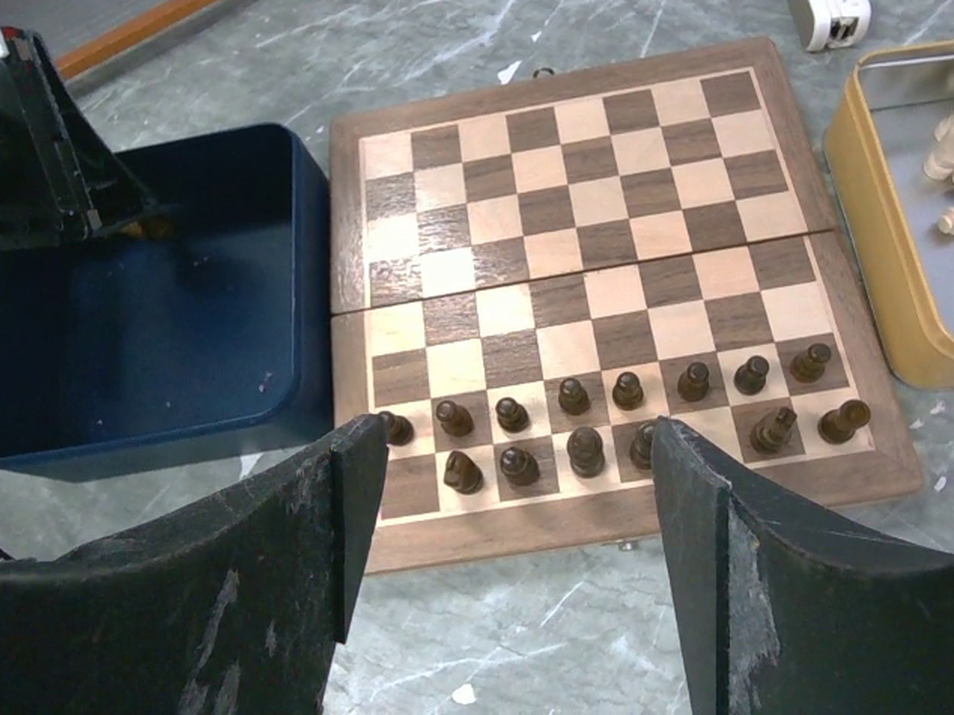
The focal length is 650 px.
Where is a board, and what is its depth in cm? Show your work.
Pixel: (586, 234)
Edge pixels: (335, 356), (847, 263)
Span in the image = √((847 − 335)² + (356 − 263)²) = 520 px
True span ≈ 28.5 cm
Depth = focal length × true span / span in the image = 650 × 28.5 / 520 = 35.6 cm
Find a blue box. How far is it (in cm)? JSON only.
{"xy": [152, 368], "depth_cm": 40.1}
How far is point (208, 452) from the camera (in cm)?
35.9
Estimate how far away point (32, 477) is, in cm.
38.8
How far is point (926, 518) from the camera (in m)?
0.328
